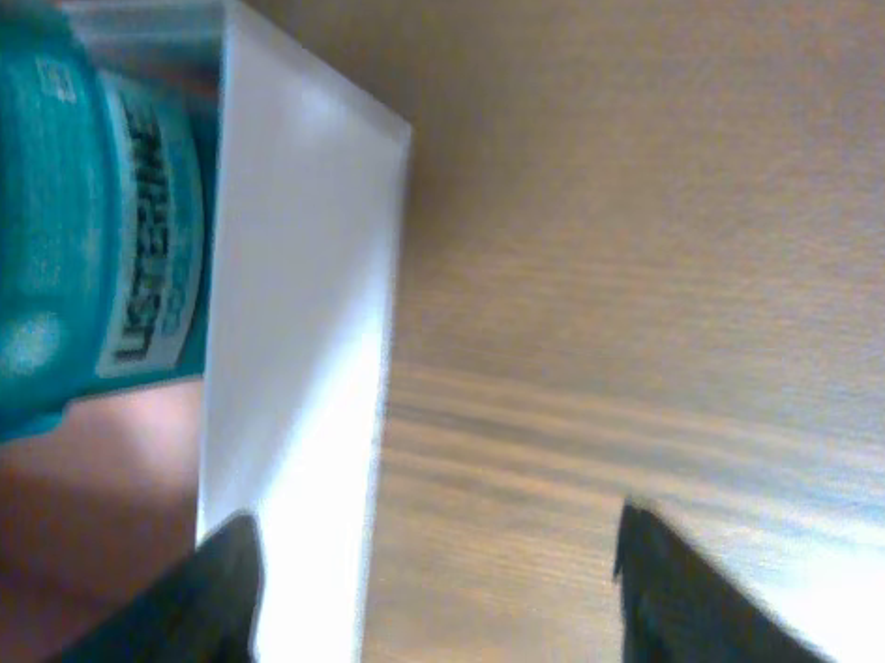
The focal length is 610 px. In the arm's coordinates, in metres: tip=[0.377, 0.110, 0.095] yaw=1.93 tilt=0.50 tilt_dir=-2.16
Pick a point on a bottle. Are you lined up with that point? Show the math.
Bottle: at (19, 197)
Going straight down, the gripper lands at: (516, 427)
Error right in the picture ~ -0.056 m
Error up in the picture ~ 0.053 m
Picture right, in the arm's axes = (cos(yaw), sin(yaw)) = (cos(1.93), sin(1.93)) = (-0.352, 0.936)
Picture up, in the arm's axes = (-sin(yaw), cos(yaw)) = (-0.936, -0.352)
Move = error right * picture right + error up * picture up = -0.056 * (-0.352, 0.936) + 0.053 * (-0.936, -0.352) = (-0.030, -0.071) m
Goal = tip + move = (0.377, 0.110) + (-0.030, -0.071) = (0.347, 0.039) m
Distance to move = sqrt((-0.030)**2 + (-0.071)**2) = 0.077 m
Lined up (within 0.02 m)? 0.077 >= 0.02, so no
